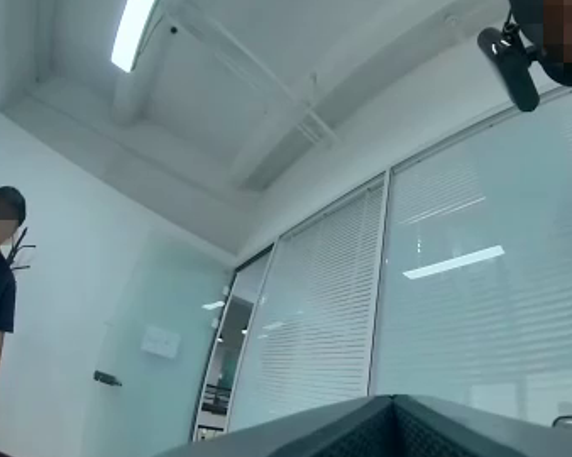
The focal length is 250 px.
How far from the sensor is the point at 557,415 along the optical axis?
232mm

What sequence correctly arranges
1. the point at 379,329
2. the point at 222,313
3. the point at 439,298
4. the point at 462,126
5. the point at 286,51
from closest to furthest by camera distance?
1. the point at 439,298
2. the point at 379,329
3. the point at 462,126
4. the point at 286,51
5. the point at 222,313

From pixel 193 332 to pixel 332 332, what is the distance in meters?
1.695

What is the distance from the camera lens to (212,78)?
90.08 inches

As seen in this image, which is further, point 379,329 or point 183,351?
point 183,351

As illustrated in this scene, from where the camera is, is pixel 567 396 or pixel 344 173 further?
pixel 344 173

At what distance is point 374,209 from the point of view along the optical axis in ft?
3.909

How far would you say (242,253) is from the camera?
2616mm

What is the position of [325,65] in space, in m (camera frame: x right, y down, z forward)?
(0.224, -1.260, 1.849)

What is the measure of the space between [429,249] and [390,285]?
0.639ft

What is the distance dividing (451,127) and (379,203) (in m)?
0.497

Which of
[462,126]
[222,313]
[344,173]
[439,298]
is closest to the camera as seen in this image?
[439,298]

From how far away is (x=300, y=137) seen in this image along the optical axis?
252.5 cm

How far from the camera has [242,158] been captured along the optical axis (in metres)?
2.868

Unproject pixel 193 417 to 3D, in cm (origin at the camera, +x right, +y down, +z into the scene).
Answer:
(-91.5, 155.4, 196.7)

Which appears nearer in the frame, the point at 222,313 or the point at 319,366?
the point at 319,366

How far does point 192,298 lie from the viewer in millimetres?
2368

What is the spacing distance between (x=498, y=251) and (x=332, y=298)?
0.725 metres

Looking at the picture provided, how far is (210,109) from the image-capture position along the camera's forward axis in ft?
8.410

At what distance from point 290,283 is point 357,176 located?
0.738m

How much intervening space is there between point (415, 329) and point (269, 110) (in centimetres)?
225.9

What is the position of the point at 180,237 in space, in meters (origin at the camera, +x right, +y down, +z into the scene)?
(-1.015, 0.074, 2.570)

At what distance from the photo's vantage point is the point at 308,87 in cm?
202.0
